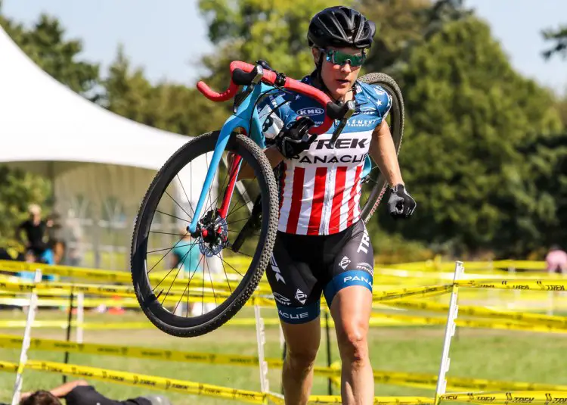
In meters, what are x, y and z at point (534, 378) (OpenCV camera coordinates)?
(2.73, 1.91, 23.19)

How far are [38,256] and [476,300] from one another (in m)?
15.2

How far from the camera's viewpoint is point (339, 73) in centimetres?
1068

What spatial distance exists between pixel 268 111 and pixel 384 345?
759 inches

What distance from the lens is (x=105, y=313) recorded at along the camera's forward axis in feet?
120

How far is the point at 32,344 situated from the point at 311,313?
6.34 metres

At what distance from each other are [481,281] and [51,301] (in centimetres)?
1380

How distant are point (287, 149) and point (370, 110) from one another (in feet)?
2.18

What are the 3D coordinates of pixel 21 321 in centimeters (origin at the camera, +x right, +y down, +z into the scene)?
(-373, 169, 3034)

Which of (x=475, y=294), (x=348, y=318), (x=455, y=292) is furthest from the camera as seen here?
(x=475, y=294)

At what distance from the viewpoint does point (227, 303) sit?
10320 mm

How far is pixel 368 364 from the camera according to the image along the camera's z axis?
10539 millimetres

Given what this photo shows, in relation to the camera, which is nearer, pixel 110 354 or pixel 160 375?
pixel 110 354

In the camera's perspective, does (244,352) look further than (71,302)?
Yes

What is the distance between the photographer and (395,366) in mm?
25172

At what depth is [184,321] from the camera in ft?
35.0

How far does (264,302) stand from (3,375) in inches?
224

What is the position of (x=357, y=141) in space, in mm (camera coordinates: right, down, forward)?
(373, -306, 10781)

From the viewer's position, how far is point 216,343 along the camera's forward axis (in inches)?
1148

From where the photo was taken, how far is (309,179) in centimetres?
1084

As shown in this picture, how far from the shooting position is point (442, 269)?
44500 millimetres

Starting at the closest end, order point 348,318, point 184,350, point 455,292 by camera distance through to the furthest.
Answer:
point 348,318
point 455,292
point 184,350
